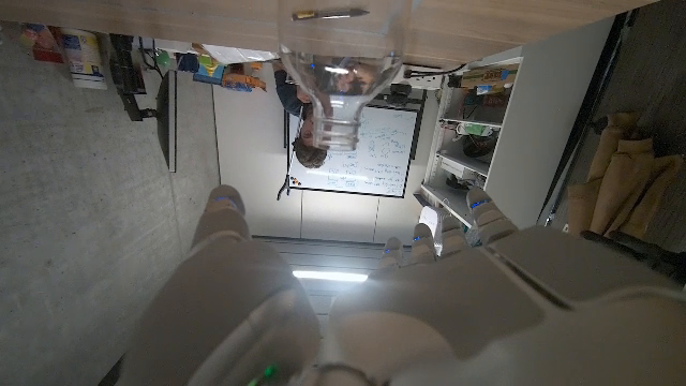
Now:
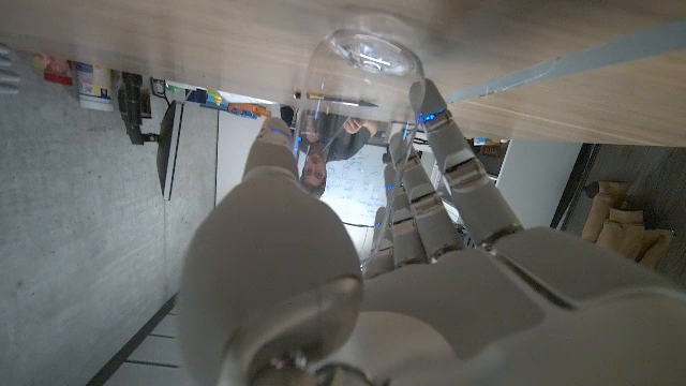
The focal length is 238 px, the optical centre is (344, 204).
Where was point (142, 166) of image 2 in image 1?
[144, 147]
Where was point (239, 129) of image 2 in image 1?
[234, 105]
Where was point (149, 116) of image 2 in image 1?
[144, 91]
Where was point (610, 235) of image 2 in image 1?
[618, 167]
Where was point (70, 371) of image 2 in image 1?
[108, 341]
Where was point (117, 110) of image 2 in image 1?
[111, 86]
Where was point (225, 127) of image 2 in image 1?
[221, 104]
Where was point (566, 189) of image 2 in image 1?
[574, 128]
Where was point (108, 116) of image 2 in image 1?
[104, 95]
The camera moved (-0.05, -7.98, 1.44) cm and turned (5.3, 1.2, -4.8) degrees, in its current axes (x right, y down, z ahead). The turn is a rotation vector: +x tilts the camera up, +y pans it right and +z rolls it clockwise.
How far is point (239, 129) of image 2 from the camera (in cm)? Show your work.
Match in image 1: (234, 105)
Lens distortion: small, but non-square pixels can throw off triangulation
Depth ≈ 235.6 cm
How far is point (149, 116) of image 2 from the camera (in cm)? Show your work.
Match in image 1: (144, 91)
Lens distortion: small, but non-square pixels can throw off triangulation
Depth ≈ 119.4 cm
